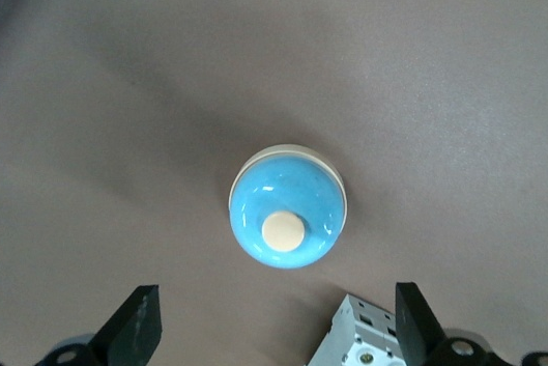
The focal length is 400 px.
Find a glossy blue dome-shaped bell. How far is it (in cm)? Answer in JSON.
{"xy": [288, 202], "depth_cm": 18.7}
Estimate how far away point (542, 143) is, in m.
0.216
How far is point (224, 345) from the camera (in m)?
0.247
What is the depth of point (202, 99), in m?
0.216
